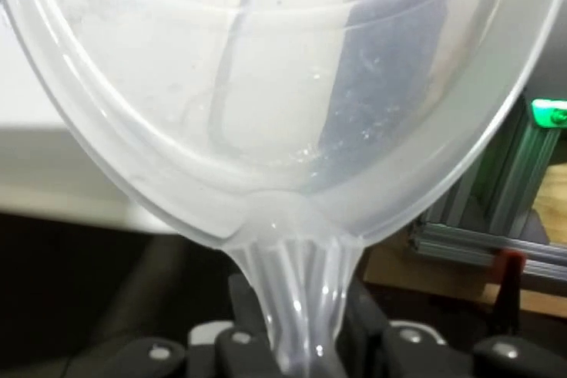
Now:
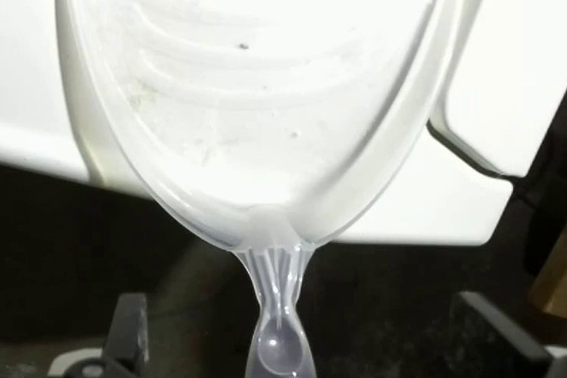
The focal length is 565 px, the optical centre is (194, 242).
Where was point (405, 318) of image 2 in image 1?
hidden
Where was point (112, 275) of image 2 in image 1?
[66, 301]
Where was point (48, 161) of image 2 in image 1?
out of view
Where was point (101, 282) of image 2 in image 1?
[56, 309]
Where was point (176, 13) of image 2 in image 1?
[25, 89]
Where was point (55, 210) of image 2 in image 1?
[8, 248]
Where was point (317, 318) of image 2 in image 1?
hidden
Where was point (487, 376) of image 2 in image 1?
on the gripper
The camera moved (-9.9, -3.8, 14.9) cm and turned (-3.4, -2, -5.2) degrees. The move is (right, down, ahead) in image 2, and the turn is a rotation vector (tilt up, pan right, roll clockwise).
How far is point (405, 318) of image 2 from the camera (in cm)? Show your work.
Match in image 1: hidden, so can't triangulate
Depth by eye ≈ 138.2 cm
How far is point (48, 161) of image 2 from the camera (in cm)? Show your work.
Match in image 1: out of view, so can't triangulate
Depth by eye ≈ 33.9 cm
